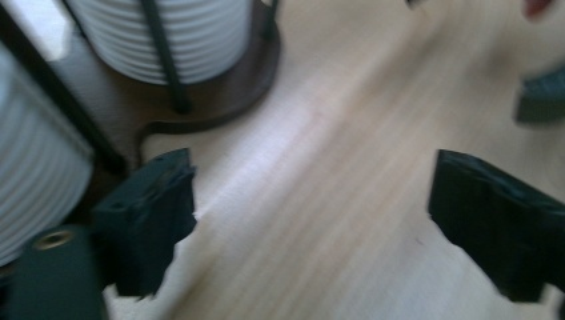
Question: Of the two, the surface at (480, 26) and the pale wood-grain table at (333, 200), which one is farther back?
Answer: the surface at (480, 26)

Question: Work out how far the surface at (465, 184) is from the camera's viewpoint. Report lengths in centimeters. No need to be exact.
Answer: 8 centimeters

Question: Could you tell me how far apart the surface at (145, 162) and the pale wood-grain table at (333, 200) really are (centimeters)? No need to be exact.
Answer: 9 centimeters

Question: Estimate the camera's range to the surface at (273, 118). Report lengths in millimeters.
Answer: 152 millimeters

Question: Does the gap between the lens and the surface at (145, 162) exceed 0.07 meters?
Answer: yes

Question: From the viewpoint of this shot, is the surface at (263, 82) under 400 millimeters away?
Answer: yes

